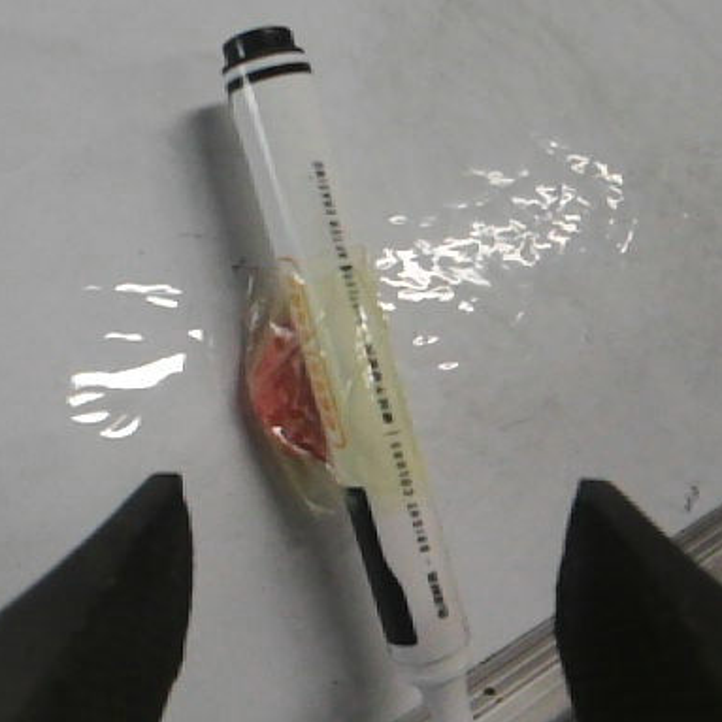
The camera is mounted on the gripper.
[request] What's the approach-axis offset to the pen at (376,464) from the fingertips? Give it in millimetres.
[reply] 43
